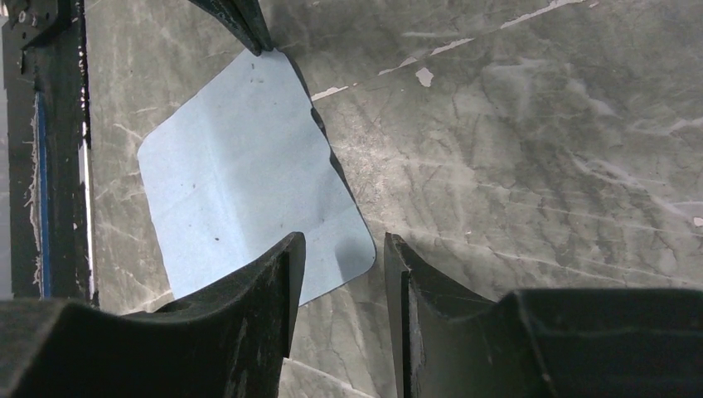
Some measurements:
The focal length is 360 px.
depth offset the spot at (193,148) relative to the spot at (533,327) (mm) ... 183
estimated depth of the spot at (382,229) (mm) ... 157
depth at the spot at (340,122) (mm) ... 170
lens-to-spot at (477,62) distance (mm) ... 143
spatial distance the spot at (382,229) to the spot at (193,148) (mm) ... 132
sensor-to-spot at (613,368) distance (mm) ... 30
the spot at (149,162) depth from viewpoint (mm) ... 235
